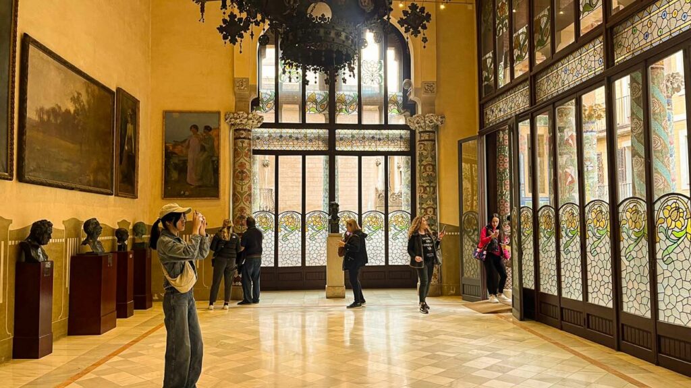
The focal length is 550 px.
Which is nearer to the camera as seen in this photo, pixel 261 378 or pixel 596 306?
pixel 261 378

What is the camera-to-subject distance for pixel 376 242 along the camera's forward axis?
11.5 meters

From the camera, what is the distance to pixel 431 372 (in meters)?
5.20

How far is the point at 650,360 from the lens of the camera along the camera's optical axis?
561cm

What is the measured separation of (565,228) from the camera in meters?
7.27

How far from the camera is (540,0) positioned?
8000 mm

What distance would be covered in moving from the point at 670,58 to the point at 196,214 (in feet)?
15.6

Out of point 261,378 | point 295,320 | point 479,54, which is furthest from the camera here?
point 479,54

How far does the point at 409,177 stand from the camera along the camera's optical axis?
11672 mm

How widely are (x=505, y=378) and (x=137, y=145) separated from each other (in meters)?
7.56

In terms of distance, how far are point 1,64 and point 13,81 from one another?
23 centimetres

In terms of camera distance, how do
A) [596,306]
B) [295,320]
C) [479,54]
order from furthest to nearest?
[479,54] → [295,320] → [596,306]

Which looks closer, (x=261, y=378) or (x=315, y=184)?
(x=261, y=378)

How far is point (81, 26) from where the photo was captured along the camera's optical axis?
778cm

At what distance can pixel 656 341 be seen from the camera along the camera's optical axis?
18.1ft

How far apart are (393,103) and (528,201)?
4.44m

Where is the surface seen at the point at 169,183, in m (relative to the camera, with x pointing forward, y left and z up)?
(10.65, 3.41, 0.20)

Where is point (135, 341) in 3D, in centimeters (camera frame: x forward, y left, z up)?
(683, 260, -184)

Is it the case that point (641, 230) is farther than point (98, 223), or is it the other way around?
point (98, 223)

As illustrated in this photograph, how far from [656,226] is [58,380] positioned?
19.6ft

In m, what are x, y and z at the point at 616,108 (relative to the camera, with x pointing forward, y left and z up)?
(6.26, -3.09, 0.98)

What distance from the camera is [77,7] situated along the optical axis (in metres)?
7.60

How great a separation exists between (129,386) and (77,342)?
2435 millimetres
